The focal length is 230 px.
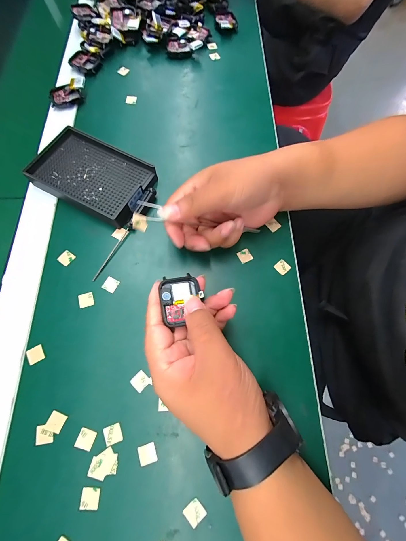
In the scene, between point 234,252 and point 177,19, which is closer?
point 234,252

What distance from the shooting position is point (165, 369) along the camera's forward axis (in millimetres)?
174

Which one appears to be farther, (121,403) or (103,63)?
(103,63)

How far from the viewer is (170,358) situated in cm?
18.0

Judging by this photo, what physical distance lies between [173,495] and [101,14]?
0.683m

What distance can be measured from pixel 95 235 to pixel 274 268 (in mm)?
220

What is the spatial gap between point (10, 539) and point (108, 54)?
613 millimetres

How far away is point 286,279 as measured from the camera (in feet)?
0.896

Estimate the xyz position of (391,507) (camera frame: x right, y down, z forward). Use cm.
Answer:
(63.6, 79.9, 77.9)

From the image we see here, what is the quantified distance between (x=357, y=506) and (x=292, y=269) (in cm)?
101.9

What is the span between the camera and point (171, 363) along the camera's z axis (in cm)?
17.8

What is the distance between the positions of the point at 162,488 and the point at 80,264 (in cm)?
23.8

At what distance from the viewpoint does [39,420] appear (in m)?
0.219

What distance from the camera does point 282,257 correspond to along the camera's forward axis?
0.282m

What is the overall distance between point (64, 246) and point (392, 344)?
379mm

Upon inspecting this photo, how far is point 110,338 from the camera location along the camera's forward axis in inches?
9.75

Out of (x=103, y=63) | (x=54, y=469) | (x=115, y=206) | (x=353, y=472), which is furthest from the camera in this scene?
(x=353, y=472)

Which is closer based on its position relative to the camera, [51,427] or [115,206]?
[51,427]

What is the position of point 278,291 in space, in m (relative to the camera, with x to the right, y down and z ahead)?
(0.088, 0.024, 0.269)

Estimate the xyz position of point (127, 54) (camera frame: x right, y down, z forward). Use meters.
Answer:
(-0.130, -0.372, 0.397)

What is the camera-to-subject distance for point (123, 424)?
22.2 cm

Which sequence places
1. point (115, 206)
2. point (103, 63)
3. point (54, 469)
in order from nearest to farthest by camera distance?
point (54, 469) → point (115, 206) → point (103, 63)

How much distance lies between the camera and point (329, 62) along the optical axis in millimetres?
648
